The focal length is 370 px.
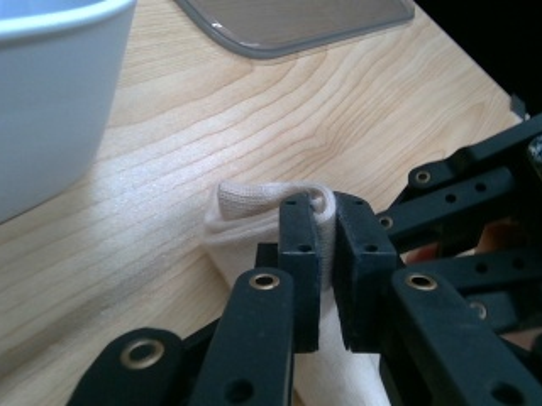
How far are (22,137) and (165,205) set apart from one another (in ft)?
0.211

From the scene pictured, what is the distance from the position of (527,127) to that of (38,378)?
0.171 meters

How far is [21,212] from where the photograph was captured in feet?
0.395

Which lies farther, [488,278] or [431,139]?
[431,139]

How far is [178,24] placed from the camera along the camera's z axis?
0.212 meters

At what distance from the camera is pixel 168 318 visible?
0.419 feet

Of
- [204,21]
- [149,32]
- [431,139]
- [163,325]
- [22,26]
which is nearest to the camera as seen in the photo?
[22,26]

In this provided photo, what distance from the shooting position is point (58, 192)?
5.04 inches

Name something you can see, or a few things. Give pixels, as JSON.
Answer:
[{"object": "sock", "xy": [253, 203]}]

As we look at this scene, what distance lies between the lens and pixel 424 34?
1.318ft

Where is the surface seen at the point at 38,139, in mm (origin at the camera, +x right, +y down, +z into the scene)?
(-59, -16, 95)

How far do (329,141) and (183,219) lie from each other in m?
0.109

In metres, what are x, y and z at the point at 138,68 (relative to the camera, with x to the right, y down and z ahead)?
(-0.064, -0.065, 0.180)

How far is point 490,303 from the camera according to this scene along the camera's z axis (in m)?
0.103

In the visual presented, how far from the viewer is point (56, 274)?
119 mm

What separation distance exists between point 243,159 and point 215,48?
0.081 metres

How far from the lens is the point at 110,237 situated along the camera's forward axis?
13.3cm

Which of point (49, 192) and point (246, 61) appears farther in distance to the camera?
point (246, 61)
